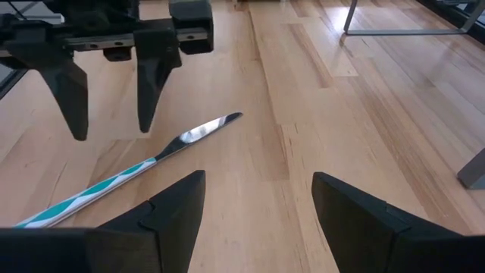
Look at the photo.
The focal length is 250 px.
1. How far in front of the tool tip does the teal-handled knife sit along the gripper's pointing direction, ignoring sideways offset? [inches] Reply in plain English.
The forward distance from the fingertips along the approach axis to the teal-handled knife is 2.7 inches.
2. Before grasping the teal-handled knife, what lateral and vertical alignment move is needed? [inches] Reply in plain English.
To face the teal-handled knife head-on, the hand should translate 6.1 inches left and 2.7 inches down.
